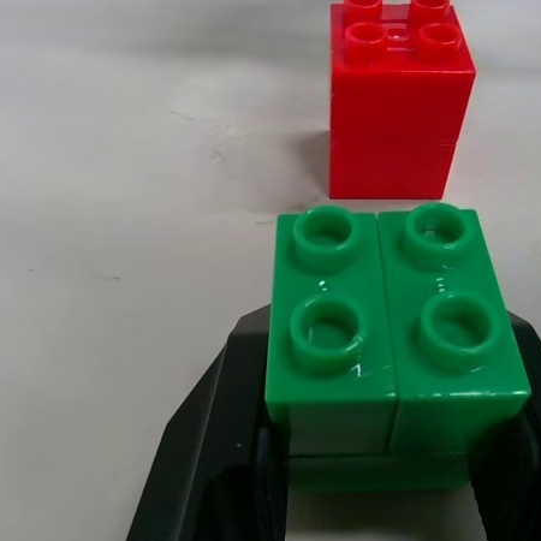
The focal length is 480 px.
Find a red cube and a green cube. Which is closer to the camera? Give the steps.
Red cube: pixel (399, 107), depth ≈ 11.1 cm
Green cube: pixel (394, 326), depth ≈ 6.8 cm
Depths: 6.8 < 11.1
Closer: green cube
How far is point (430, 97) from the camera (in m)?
0.109
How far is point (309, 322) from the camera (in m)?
0.067
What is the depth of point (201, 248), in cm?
12.0
